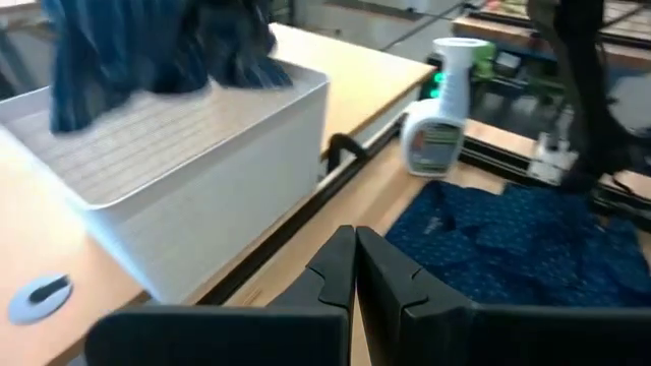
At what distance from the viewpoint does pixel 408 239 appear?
0.514m

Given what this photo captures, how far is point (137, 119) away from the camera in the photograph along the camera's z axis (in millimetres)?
568

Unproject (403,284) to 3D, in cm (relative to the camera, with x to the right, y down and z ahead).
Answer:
(1.5, 2.0, 6.7)

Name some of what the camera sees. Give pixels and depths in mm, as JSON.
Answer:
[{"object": "black rail", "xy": [343, 175], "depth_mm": 643}]

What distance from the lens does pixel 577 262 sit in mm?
460

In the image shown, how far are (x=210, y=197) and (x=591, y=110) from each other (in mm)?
573

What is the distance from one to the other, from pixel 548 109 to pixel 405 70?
78.54 inches

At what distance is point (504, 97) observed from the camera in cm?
252.8

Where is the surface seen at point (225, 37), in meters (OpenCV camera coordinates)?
(-0.119, -0.172, 0.377)

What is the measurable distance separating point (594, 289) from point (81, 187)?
76.7cm

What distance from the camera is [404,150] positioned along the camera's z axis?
2.076 ft

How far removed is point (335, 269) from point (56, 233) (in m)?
0.652

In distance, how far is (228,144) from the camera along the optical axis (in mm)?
370

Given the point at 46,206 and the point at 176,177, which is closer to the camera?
the point at 176,177

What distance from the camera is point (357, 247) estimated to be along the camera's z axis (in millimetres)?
87

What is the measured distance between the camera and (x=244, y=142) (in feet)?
1.283

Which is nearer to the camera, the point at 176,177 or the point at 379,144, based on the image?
the point at 176,177

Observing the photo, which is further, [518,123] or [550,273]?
[518,123]
